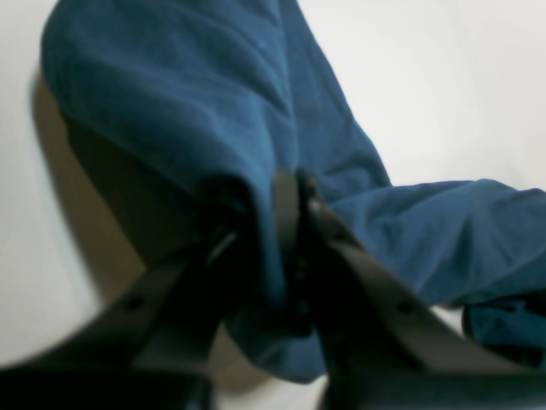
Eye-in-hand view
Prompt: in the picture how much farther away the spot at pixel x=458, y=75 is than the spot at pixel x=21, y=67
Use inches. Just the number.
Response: 5.8

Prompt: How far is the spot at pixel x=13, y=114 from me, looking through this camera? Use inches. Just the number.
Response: 5.2

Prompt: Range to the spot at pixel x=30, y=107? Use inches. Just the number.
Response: 5.3

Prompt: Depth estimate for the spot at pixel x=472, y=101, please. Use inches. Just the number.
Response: 11.5

